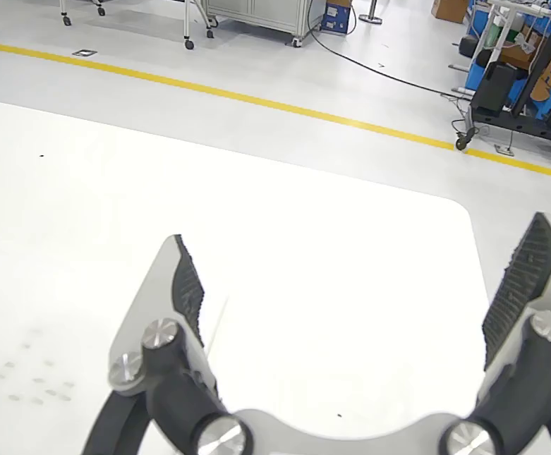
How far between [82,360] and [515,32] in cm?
302.2

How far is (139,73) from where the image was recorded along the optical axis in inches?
93.34

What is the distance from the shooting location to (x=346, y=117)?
2118 millimetres

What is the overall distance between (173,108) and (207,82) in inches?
16.27

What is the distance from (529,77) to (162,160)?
2.309m

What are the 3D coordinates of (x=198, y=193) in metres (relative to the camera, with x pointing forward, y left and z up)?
(0.440, 0.095, 0.043)

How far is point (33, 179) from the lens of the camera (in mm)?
439

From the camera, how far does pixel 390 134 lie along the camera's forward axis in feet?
6.548

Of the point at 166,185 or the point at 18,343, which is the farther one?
the point at 166,185

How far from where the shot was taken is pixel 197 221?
40.6 cm

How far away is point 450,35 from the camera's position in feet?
12.000

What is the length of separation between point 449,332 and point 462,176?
1.669 metres

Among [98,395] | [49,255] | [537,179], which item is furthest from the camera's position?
[537,179]

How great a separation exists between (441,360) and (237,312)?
19.9 cm

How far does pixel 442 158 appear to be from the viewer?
1831 millimetres

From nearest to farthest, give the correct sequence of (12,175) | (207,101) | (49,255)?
(49,255)
(12,175)
(207,101)

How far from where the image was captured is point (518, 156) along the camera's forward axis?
1.881 metres

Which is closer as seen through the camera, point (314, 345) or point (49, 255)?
point (314, 345)

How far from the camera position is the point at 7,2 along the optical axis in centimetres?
325.6

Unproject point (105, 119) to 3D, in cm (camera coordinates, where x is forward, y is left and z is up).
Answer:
(193.1, 91.3, 58.5)

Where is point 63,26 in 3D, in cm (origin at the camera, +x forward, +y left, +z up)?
(290.7, 175.9, 166.4)

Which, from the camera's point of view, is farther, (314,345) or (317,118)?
(317,118)

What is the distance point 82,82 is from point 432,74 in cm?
266.1
